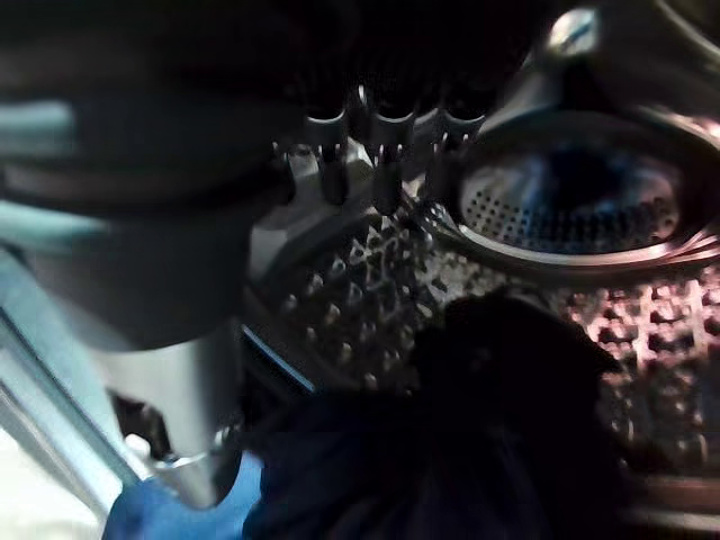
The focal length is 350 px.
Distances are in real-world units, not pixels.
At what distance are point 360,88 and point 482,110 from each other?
0.039 m

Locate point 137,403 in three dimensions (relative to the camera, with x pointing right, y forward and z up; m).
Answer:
(-0.045, 0.078, -0.025)

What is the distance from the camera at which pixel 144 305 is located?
64mm

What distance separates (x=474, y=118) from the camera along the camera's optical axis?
0.385ft

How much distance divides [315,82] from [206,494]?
104 mm

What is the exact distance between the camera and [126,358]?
0.233 feet

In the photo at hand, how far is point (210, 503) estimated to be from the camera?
0.324ft

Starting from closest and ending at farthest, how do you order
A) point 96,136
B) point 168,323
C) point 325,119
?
point 96,136, point 168,323, point 325,119

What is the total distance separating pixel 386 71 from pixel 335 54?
0.017m

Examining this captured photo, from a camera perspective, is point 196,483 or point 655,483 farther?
point 655,483

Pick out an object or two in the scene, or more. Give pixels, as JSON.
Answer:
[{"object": "dark garment", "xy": [473, 426]}]

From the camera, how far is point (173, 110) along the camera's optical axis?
0.156ft

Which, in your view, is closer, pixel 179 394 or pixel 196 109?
pixel 196 109

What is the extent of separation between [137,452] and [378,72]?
0.103 meters

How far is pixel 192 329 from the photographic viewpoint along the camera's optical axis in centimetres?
7.1

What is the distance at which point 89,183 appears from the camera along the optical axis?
0.050m

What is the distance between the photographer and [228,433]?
0.091 m

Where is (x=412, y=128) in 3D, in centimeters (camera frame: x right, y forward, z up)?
(2.6, 13.2, 5.9)
